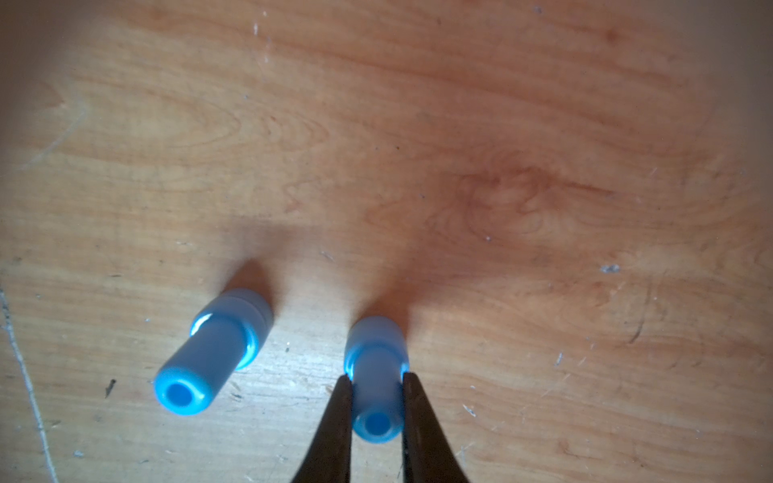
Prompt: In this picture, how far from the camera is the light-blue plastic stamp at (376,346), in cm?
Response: I'd say 10.0 centimetres.

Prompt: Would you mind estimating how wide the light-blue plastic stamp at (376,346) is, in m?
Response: About 0.017 metres.

